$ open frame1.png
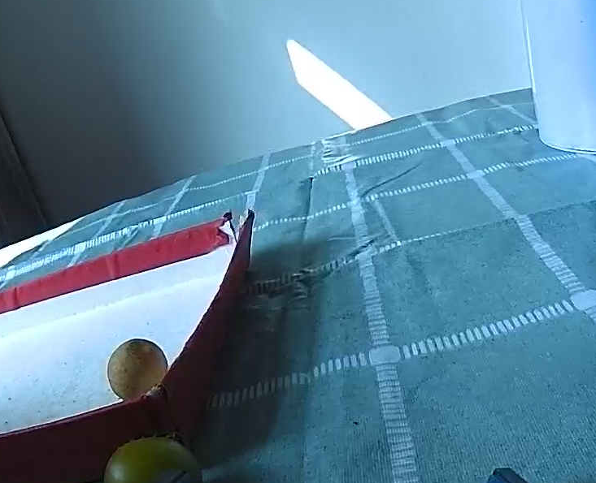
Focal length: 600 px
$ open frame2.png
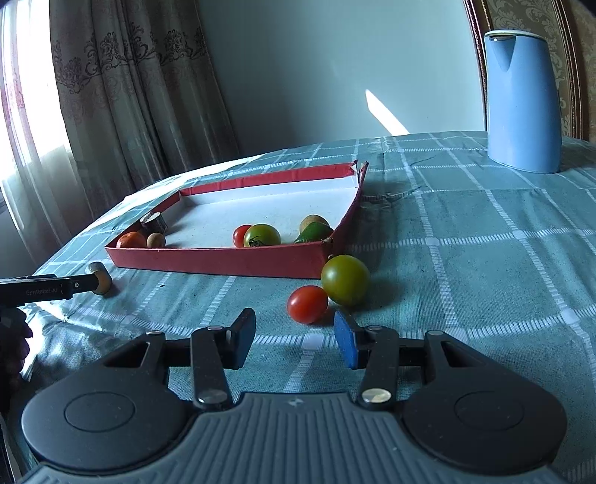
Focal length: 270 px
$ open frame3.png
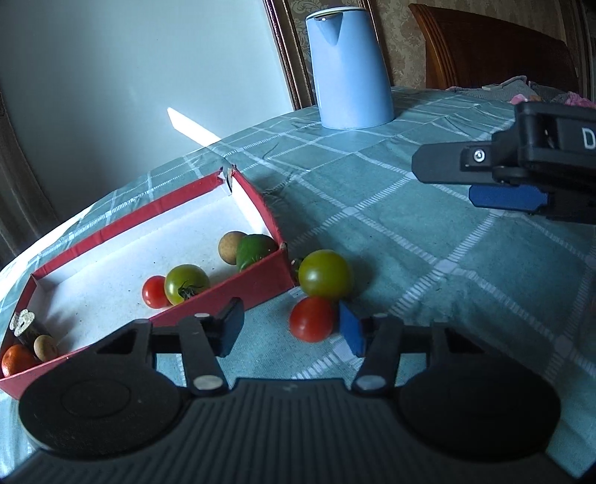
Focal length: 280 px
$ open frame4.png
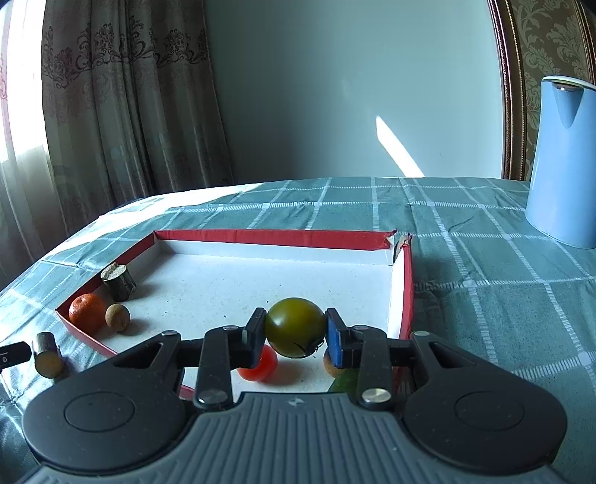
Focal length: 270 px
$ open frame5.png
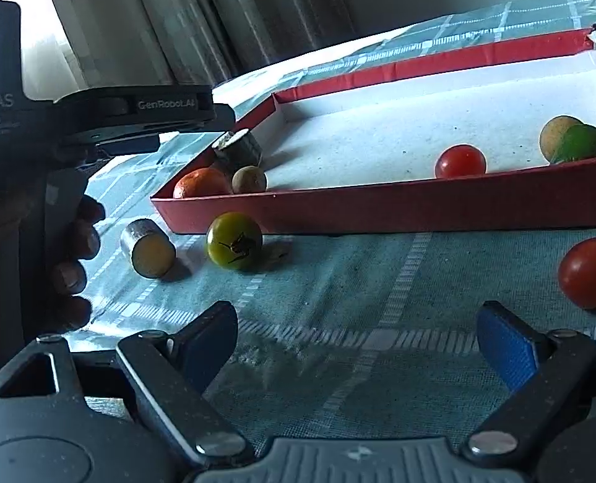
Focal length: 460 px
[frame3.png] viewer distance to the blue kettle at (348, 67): 0.402 m
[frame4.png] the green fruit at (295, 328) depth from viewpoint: 0.116 m
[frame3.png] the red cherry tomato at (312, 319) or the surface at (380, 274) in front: The red cherry tomato at (312, 319)
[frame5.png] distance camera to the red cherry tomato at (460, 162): 0.227 m
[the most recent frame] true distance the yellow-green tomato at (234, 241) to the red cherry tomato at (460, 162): 0.131 m
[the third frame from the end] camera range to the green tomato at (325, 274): 0.159 m
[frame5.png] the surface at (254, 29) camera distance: 1.117 m
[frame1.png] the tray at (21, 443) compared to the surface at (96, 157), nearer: The tray at (21, 443)
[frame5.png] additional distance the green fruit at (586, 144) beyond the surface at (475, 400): 0.031 m
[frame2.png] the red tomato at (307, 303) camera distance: 0.176 m
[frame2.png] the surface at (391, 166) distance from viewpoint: 0.415 m
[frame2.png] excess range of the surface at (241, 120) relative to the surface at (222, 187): 0.899 m
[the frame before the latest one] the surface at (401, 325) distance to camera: 0.166 m
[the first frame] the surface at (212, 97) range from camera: 1.225 m
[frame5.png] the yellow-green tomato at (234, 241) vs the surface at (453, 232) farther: The yellow-green tomato at (234, 241)
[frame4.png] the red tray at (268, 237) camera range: 0.302 m
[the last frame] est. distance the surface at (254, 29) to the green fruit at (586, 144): 1.102 m
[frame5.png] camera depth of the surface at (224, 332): 0.123 m
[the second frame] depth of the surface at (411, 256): 0.214 m
